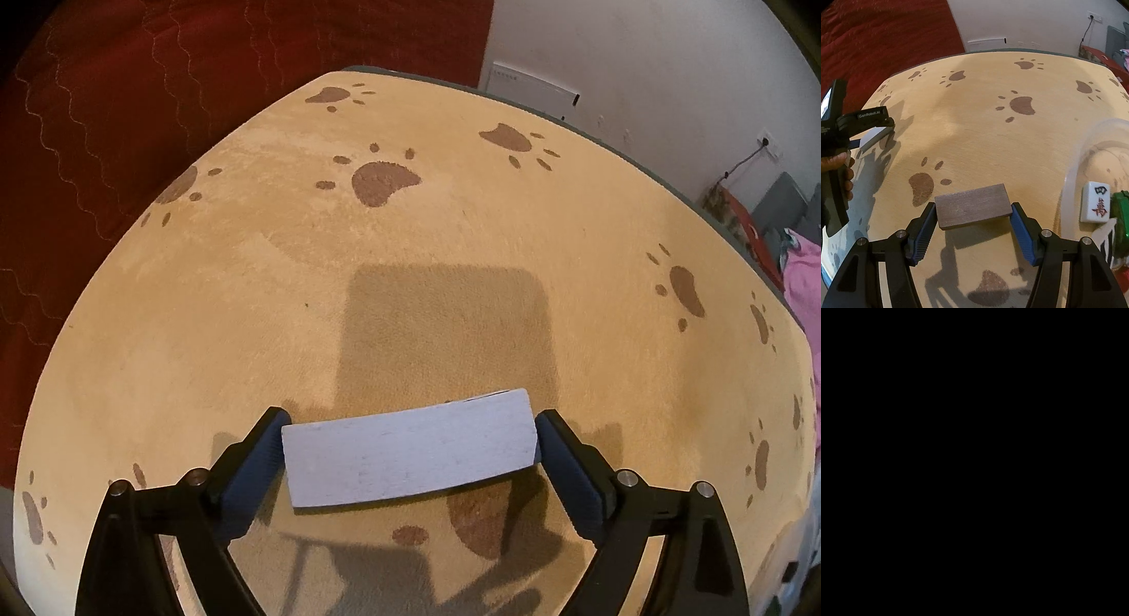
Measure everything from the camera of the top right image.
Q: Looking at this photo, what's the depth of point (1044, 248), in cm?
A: Estimated at 6.1 centimeters.
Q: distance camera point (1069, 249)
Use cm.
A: It's roughly 5.6 centimeters from the lens.
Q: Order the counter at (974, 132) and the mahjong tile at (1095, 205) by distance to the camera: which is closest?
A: The mahjong tile, it seems.
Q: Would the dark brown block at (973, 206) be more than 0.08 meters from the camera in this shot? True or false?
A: true
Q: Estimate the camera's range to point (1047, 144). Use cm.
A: Its depth is about 16.0 centimeters.
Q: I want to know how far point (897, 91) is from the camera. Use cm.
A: I'd say 33.7 centimeters.
